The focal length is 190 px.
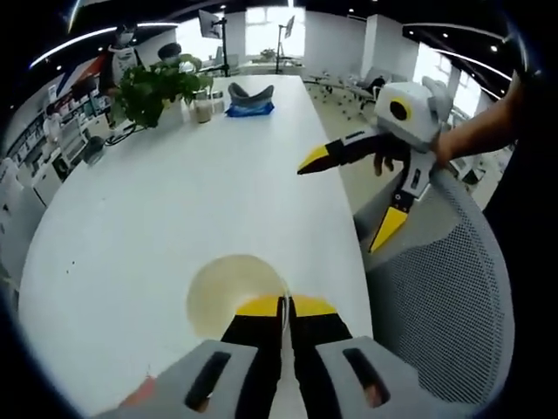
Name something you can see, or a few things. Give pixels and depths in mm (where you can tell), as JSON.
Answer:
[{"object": "potted plant", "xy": [153, 87], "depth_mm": 367}, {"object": "grey mesh chair", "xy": [440, 305]}]

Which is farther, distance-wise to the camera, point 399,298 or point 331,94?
point 331,94

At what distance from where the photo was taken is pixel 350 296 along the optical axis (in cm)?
22.3

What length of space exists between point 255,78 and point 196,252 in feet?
5.027

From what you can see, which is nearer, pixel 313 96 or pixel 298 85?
pixel 298 85

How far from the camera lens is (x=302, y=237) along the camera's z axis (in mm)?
285

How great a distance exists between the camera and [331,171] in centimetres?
40.0

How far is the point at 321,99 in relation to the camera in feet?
11.106

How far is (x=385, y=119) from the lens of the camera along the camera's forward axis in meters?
0.169

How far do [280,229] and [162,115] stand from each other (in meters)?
0.597

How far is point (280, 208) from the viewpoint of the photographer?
1.060 feet

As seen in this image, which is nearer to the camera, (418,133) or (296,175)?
(418,133)

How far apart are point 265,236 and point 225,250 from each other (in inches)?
2.57

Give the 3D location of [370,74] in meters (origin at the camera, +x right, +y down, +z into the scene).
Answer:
(1.480, -2.294, 2.268)

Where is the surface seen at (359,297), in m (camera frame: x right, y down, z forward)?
(0.107, 0.123, 0.222)

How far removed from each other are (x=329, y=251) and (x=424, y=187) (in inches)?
6.55

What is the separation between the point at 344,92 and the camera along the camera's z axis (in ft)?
12.282

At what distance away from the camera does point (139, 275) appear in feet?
0.711
